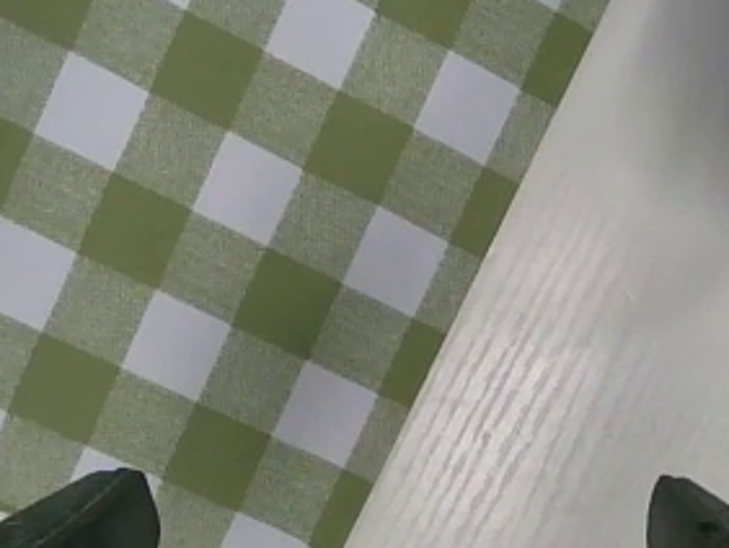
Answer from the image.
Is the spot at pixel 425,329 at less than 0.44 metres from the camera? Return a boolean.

True

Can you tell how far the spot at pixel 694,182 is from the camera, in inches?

I'd say 12.3 inches.

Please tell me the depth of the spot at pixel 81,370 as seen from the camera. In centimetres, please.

Roughly 29.6 centimetres.

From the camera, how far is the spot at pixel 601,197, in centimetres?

30.9 centimetres from the camera.

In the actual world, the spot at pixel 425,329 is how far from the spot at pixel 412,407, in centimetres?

Looks like 2.4 centimetres.

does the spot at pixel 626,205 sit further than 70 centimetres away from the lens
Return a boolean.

False

